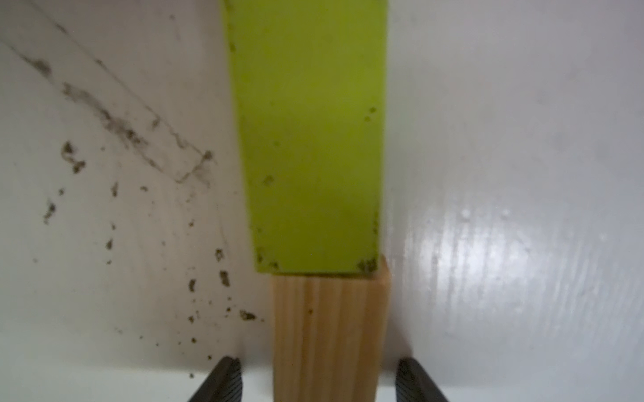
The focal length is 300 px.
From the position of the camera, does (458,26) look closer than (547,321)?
Yes

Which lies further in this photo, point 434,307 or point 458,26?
point 434,307

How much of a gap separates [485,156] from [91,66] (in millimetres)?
95

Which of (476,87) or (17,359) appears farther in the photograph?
(17,359)

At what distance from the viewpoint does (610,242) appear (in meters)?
0.076

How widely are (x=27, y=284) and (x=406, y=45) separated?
12.5 centimetres

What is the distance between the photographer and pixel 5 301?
0.304ft

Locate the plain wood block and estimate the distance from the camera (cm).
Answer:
(323, 354), 7.6 cm

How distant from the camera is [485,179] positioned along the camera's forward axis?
0.073m

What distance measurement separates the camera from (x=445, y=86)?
0.217ft

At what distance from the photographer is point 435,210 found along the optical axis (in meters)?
0.076

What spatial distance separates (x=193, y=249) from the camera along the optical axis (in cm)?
8.4

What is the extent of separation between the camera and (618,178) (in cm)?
7.0

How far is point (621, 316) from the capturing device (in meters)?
0.083

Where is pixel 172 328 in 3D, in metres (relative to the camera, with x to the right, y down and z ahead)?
(-0.047, 0.038, 0.093)

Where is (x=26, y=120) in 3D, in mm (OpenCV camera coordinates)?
(-74, -19, 74)

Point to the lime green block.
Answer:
[308,102]

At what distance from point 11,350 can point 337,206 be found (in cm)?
12.4

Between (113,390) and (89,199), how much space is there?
0.068 meters
